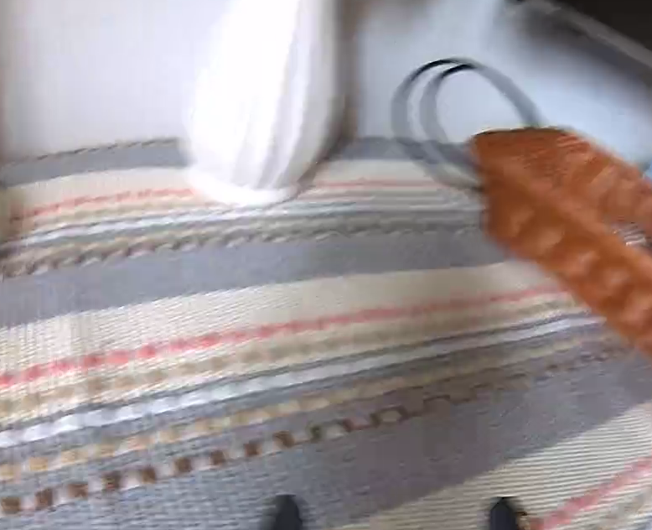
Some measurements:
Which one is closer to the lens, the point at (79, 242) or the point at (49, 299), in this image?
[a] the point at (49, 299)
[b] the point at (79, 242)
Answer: [a] the point at (49, 299)
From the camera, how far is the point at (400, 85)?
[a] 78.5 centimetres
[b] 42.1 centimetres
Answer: [b] 42.1 centimetres
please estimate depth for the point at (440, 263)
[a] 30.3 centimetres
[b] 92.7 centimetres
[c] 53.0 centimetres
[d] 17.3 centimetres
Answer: [a] 30.3 centimetres
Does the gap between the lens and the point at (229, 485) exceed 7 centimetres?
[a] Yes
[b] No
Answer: [a] Yes
